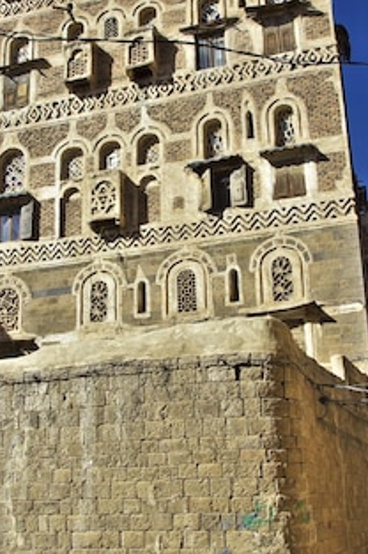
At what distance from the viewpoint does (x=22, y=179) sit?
883 inches

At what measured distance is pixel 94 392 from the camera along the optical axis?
32.9 ft

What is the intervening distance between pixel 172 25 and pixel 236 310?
8.61 meters

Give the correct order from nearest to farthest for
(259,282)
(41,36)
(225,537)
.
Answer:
(225,537) → (259,282) → (41,36)

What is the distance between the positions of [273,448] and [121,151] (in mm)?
13747

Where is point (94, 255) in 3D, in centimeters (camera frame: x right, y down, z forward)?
(-236, -57, 2082)

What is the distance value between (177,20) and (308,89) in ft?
15.2

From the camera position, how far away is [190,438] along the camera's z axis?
9.54 meters

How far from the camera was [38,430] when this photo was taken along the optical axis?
10.2m

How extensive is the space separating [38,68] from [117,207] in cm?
596

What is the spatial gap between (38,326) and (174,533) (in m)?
12.2

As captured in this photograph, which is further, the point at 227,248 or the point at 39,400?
the point at 227,248

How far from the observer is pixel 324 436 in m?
11.2

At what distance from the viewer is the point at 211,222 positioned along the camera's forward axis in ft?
65.9

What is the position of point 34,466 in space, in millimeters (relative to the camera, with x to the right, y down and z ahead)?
(-1894, 2390, 10034)

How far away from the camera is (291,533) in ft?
29.9

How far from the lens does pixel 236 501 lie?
9.21m

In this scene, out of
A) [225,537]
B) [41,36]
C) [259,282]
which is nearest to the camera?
[225,537]

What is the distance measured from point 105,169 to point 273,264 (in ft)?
18.4

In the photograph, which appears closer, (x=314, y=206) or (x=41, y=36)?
(x=314, y=206)

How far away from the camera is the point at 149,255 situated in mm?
20365

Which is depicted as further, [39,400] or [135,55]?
[135,55]

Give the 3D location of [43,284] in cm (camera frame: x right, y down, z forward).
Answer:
(-376, 18, 2106)
